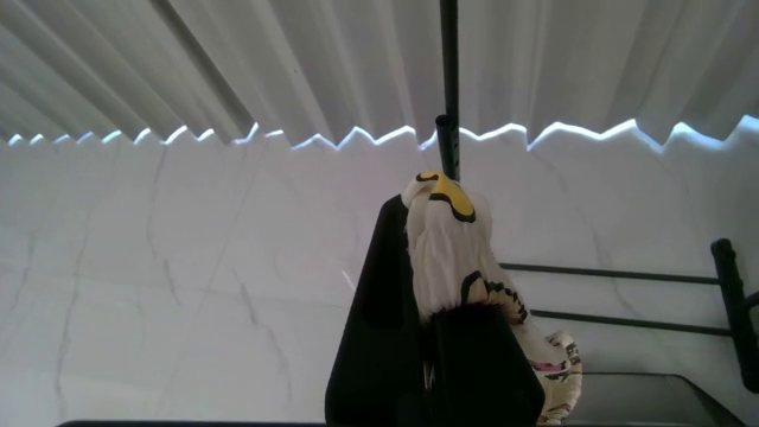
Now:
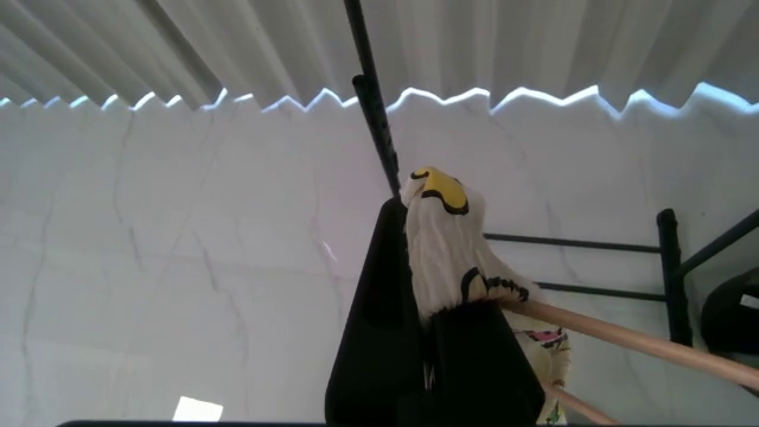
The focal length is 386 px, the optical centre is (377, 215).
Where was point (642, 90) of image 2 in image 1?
[682, 123]
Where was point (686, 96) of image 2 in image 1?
[730, 129]
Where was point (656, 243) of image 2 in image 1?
[714, 274]
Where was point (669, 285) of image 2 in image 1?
[733, 319]
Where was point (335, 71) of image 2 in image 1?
[368, 109]
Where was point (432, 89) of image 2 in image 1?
[467, 125]
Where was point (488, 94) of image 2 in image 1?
[524, 129]
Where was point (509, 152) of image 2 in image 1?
[550, 183]
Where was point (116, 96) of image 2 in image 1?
[149, 130]
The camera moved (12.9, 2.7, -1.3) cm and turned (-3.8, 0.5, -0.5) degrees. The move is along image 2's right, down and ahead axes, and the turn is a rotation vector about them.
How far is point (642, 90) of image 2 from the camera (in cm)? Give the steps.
Same point in image 1: (682, 123)
Lens distortion: small
Corrected for the turn = (682, 123) rotated by (3.8, -0.5, 0.5) degrees = (683, 99)
Shift in x = 683 - 642 = 41 px
Pixels from centre = 683 - 377 = 306 px
Depth = (focal length * move right - pixels from centre * move ahead) / shift = (386 * 12.9 - 306 * (-1.3)) / 41 = (4979.4 - (-397.8)) / 41 = 5377.2 / 41 = 131.2 cm
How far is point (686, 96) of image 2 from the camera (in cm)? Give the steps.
Same point in image 1: (730, 129)
Lens distortion: small
Corrected for the turn = (730, 129) rotated by (3.8, -0.5, 0.5) degrees = (731, 106)
Shift in x = 731 - 686 = 45 px
Pixels from centre = 731 - 377 = 354 px
Depth = (focal length * move right - pixels from centre * move ahead) / shift = (386 * 12.9 - 354 * (-1.3)) / 45 = (4979.4 - (-460.2)) / 45 = 5439.6 / 45 = 120.9 cm
